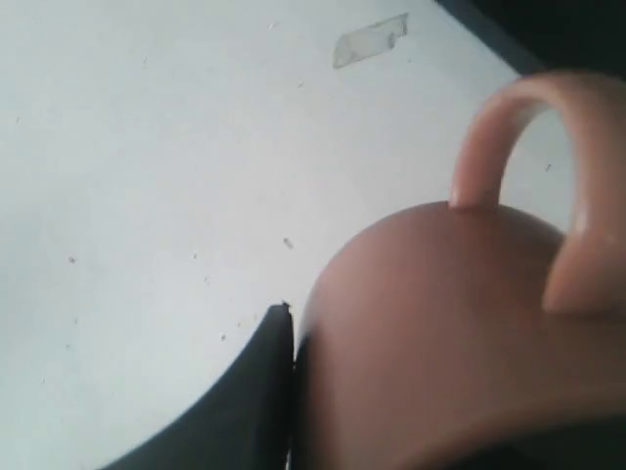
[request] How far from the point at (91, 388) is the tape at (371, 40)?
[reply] Going straight from the tape at (371, 40) to the point at (91, 388) covers 26.4 cm.
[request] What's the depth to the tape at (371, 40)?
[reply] The tape at (371, 40) is at a depth of 30.3 cm.
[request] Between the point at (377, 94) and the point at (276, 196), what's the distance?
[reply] From the point at (377, 94) to the point at (276, 196) it is 8.7 cm.
